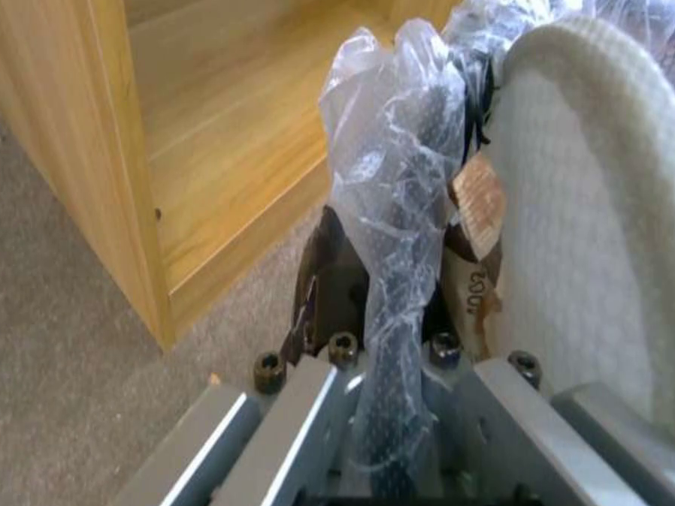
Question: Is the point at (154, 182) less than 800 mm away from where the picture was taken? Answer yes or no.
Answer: yes

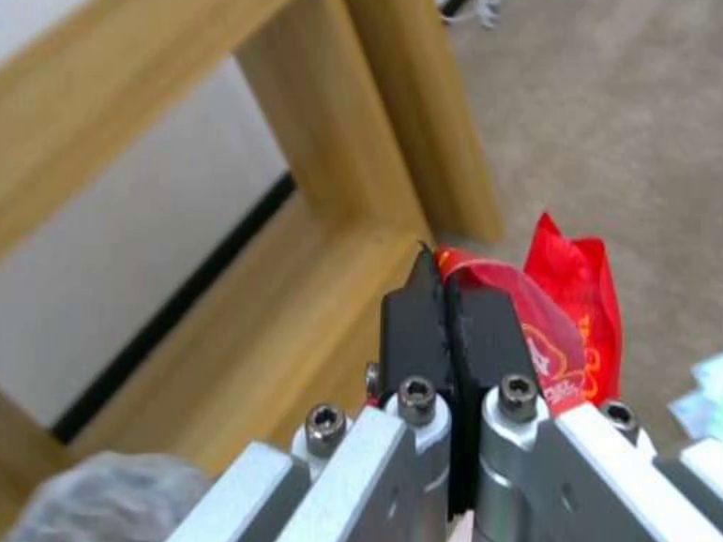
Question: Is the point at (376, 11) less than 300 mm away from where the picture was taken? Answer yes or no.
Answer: no

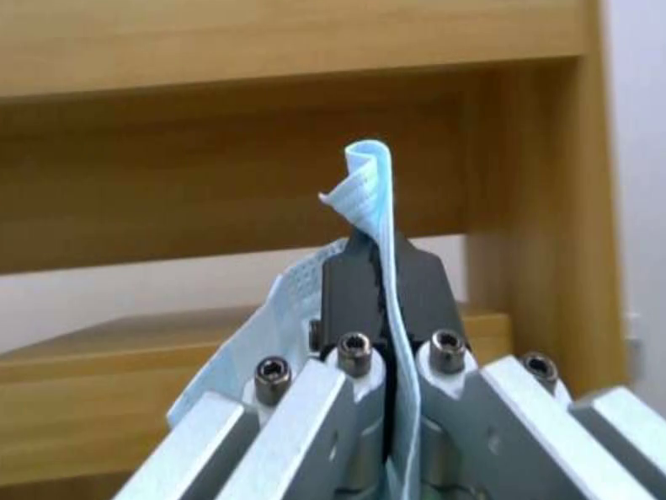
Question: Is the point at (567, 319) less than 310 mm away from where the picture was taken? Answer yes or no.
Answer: no

